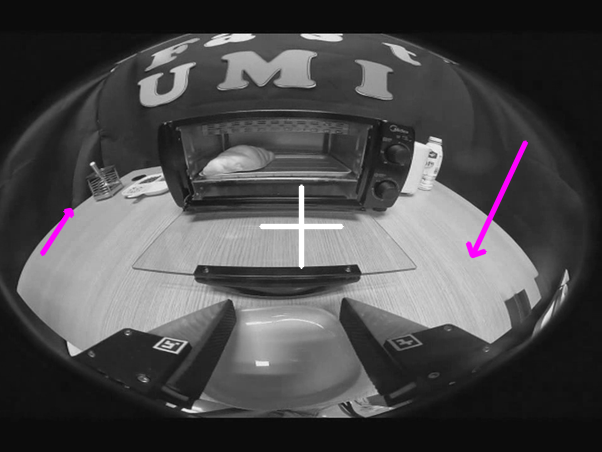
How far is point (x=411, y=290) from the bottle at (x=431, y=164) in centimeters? 44.5
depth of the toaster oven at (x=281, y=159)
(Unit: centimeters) 40.8
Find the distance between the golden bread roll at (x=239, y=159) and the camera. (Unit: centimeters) 30.8
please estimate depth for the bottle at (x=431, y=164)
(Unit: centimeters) 46.2
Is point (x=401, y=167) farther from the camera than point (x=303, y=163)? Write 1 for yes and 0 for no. 0
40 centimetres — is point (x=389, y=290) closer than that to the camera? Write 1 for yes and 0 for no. 1
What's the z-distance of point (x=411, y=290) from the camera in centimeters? 21.3
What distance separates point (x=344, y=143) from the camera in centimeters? 36.6
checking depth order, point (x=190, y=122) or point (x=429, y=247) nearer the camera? point (x=190, y=122)
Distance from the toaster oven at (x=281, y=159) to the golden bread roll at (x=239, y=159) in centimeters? 12.1
